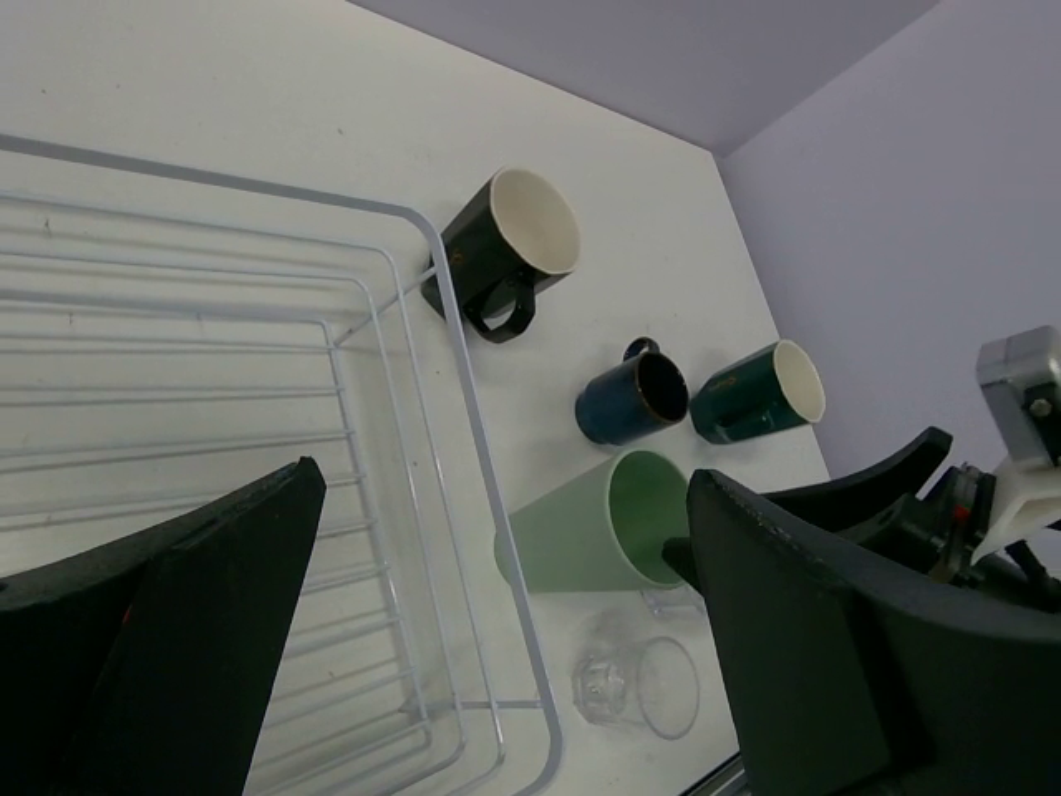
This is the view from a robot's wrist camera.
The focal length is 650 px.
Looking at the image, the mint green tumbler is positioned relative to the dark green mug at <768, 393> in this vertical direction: down.
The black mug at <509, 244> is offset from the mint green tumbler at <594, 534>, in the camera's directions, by 5.0 cm to the left, 17.7 cm up and 4.1 cm forward.
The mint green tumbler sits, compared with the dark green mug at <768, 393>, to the left in the photo.
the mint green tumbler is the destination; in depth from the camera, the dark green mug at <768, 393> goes closer
